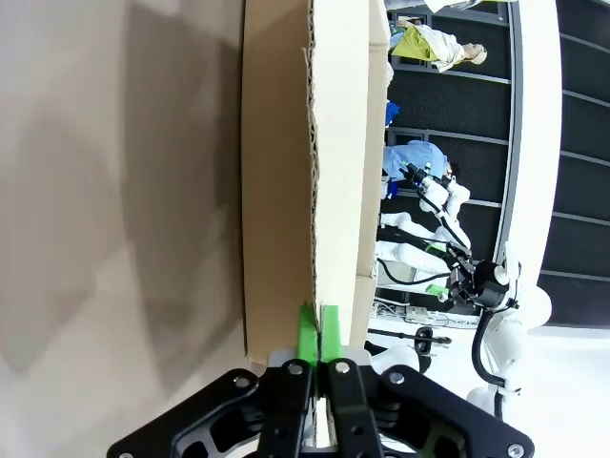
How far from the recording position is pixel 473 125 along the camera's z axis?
399.1 cm

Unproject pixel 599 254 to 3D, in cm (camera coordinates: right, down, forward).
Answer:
(443.0, 30.0, 382.1)

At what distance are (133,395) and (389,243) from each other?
85.06 inches

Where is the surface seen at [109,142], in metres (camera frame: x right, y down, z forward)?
(-0.088, -0.041, 0.134)

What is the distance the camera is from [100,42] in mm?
114

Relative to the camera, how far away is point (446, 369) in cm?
366.3

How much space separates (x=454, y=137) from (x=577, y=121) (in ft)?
6.114

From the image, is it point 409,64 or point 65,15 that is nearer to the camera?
point 65,15

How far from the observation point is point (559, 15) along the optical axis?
3.021 meters

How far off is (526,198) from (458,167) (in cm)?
103.8

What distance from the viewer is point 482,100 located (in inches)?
151.58

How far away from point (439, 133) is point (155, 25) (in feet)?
15.008

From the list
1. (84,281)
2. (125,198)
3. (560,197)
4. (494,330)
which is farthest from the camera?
(560,197)

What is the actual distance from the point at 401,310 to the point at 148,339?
172.13 inches

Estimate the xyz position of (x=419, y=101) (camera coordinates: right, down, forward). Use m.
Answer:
(1.489, -1.715, 4.088)

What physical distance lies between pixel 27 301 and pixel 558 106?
16.519ft

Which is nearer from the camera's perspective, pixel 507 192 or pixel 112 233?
pixel 112 233

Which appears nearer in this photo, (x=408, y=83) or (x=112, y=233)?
(x=112, y=233)

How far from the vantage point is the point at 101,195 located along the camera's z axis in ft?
0.442

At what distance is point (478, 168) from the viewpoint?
4.167m

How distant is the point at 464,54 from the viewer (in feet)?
8.045

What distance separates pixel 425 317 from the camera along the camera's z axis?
4113mm

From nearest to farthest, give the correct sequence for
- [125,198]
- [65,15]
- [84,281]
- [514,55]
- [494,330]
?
[65,15] → [84,281] → [125,198] → [494,330] → [514,55]
